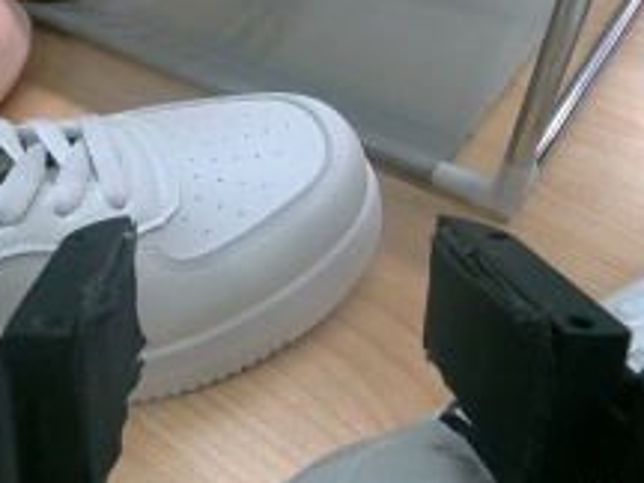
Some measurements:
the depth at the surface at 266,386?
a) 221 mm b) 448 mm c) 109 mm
a
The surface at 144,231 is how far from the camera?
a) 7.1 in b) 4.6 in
a
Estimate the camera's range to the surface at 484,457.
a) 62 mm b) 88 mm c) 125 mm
b
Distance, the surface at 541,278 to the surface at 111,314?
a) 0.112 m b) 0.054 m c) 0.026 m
b
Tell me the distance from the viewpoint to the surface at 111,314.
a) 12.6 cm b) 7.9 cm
b
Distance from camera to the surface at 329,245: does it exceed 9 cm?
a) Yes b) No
a
